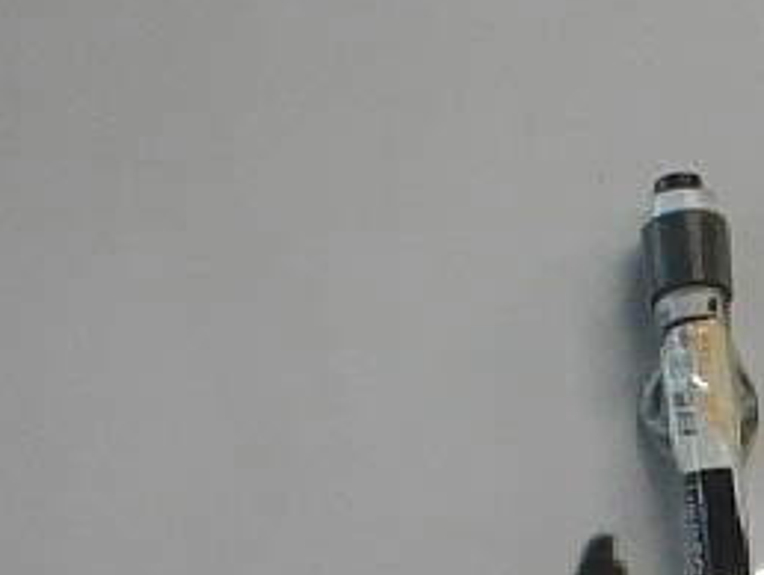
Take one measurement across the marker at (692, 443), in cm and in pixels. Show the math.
Physical size ≈ 2.4 cm
Edge pixels: (655, 443), (749, 445)
Apparent size = √((749 - 655)² + (445 - 443)²) = 94 px
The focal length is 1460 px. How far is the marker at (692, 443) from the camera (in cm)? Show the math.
Depth = focal length · physical size / apparent size = 1460 · 2.4 / 94 = 37.3 cm
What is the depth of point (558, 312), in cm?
38.2
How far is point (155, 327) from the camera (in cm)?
38.3
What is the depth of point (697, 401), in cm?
35.3
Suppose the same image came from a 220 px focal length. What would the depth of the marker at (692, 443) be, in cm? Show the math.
Depth = focal length · physical size / apparent size = 220 · 2.4 / 94 = 5.6 cm
